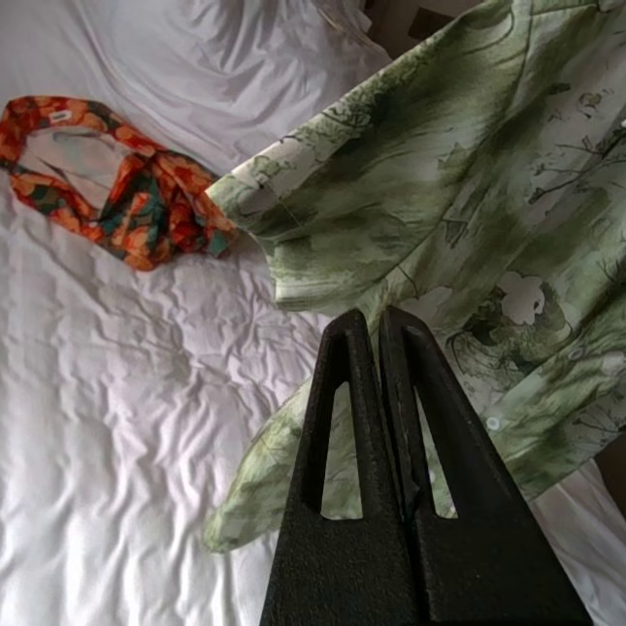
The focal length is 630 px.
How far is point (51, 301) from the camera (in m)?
0.931
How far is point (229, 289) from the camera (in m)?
1.083
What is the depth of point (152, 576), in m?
0.721
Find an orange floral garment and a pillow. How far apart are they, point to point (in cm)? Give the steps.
Orange floral garment: at (150, 219), depth ≈ 101.8 cm
Pillow: at (215, 71), depth ≈ 105.7 cm
Gap in the image plane ≈ 27.9 cm
Depth gap = 105.7 - 101.8 = 3.9 cm
Total distance = sqrt(gap in the image plane^2 + depth gap^2) = sqrt(27.9^2 + 3.9^2) = 28.2 cm
